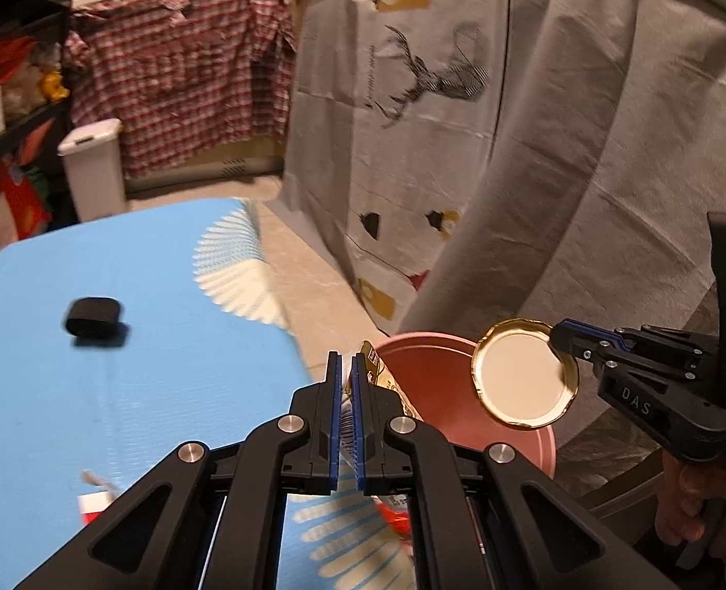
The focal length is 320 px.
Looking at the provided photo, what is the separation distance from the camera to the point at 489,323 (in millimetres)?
431

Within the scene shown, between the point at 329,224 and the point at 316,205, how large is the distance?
9.8 cm

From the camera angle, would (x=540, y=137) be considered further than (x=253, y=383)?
Yes

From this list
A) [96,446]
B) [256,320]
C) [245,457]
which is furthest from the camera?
[256,320]

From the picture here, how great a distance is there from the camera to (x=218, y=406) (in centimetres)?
21.6

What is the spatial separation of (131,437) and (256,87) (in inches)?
45.29

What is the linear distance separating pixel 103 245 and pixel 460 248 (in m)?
0.470

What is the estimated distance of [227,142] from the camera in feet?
3.259

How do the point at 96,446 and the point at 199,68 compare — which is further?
the point at 199,68

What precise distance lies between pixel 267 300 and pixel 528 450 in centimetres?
32.9

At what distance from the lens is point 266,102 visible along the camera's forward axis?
38.46 inches

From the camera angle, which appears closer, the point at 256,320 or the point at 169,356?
the point at 169,356

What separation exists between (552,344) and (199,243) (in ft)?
1.255

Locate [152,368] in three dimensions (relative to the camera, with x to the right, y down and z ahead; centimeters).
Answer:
(-17.6, 6.4, 22.2)

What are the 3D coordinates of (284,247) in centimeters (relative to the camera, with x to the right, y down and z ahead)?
(-22.7, -13.6, 90.0)

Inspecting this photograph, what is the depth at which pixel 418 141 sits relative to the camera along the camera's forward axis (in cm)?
46.1

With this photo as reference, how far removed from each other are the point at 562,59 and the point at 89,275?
23.41 inches

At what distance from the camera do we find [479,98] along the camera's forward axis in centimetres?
35.7

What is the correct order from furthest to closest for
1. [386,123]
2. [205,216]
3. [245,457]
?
[386,123]
[205,216]
[245,457]

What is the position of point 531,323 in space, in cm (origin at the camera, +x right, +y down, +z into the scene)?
(12.0, 2.1, 20.3)

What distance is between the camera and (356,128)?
56.7 cm

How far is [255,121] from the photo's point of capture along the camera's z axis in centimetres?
100.3

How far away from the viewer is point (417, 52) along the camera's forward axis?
376mm
